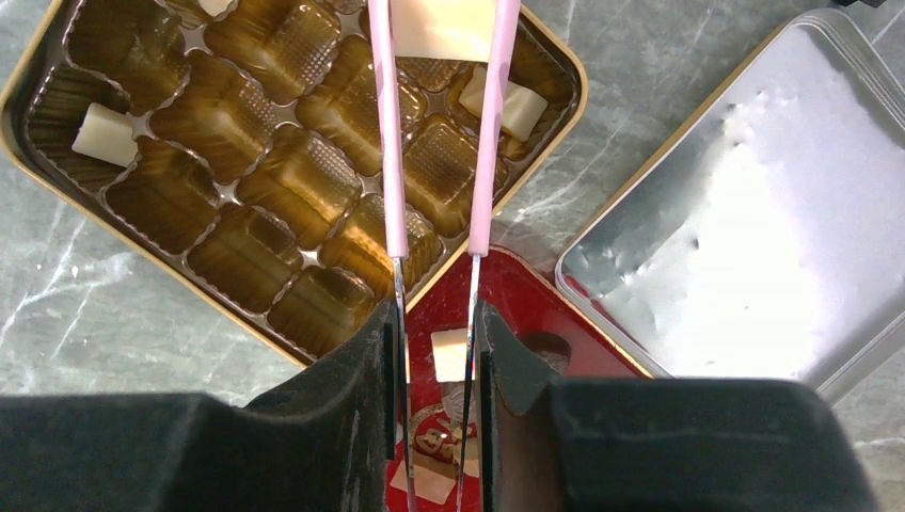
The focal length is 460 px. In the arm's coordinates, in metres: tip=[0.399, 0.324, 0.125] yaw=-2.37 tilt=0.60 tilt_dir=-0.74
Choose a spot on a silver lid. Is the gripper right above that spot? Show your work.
Silver lid: at (736, 213)
Going straight down, the gripper lands at: (453, 263)
Error right in the picture ~ 0.151 m
Error up in the picture ~ 0.012 m
Picture right, in the arm's axes = (cos(yaw), sin(yaw)) = (cos(-2.37), sin(-2.37)) = (-0.717, -0.697)
Picture up, in the arm's axes = (-sin(yaw), cos(yaw)) = (0.697, -0.717)
Move = error right * picture right + error up * picture up = 0.151 * (-0.717, -0.697) + 0.012 * (0.697, -0.717) = (-0.100, -0.114) m
Target = tip + move = (0.399, 0.324) + (-0.100, -0.114) = (0.299, 0.210) m
Distance to move = sqrt((-0.100)**2 + (-0.114)**2) = 0.152 m
Lined up (within 0.02 m)? 0.152 >= 0.02, so no
